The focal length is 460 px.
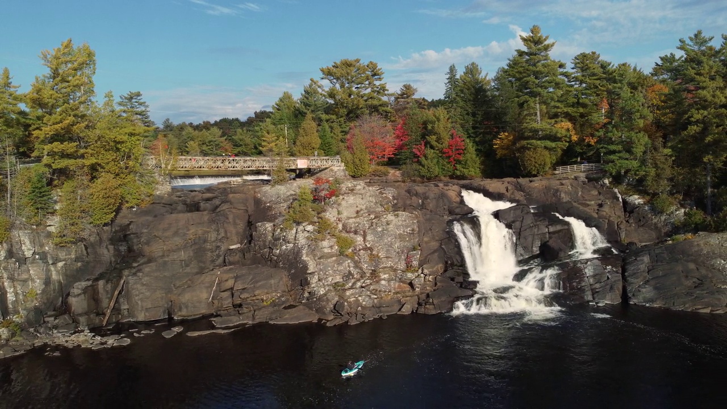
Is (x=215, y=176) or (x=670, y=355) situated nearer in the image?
(x=670, y=355)

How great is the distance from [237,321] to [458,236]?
18.3 m

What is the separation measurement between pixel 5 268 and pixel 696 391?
137 feet

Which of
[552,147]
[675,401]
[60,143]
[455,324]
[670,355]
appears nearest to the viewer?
[675,401]

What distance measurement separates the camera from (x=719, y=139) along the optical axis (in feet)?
122

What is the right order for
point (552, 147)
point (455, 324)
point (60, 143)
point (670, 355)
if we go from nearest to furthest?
point (670, 355) < point (455, 324) < point (60, 143) < point (552, 147)

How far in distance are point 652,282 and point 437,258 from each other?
1518 centimetres

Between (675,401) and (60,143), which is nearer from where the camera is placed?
(675,401)

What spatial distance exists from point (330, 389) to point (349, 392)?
1027mm

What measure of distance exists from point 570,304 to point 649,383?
10.4 metres

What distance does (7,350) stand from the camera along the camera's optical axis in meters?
27.9

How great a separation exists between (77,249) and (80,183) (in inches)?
212

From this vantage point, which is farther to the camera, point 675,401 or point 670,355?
point 670,355

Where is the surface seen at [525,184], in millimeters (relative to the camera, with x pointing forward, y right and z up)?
(44219, 15417, 1870)

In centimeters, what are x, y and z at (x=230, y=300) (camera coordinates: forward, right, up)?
(3325, -951, -687)

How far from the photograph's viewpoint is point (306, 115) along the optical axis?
63.6 metres

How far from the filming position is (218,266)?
35.5 metres

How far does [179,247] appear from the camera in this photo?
1382 inches

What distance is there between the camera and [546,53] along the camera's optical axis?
167ft

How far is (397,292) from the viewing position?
33.8m

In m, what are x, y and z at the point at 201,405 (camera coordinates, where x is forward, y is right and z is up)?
(22.28, -7.77, -9.68)

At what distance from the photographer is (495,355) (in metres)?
25.5

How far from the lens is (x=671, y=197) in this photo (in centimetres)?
4081
